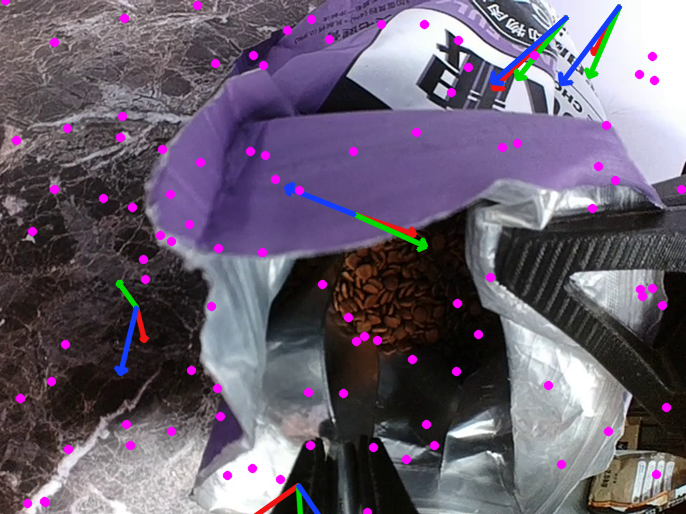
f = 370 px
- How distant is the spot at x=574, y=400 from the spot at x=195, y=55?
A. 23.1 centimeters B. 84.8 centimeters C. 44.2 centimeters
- A
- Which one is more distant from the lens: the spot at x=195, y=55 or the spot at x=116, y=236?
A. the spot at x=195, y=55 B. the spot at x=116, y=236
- A
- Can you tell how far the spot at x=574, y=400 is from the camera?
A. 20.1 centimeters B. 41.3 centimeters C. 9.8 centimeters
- C
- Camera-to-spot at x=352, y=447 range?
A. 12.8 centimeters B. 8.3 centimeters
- B
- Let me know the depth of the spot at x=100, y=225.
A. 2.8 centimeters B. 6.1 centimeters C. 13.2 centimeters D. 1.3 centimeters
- C
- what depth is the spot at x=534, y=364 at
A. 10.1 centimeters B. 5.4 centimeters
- A
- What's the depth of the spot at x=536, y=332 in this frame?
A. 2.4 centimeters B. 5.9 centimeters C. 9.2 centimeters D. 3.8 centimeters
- C
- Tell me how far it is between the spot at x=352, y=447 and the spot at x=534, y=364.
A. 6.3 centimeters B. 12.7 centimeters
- A
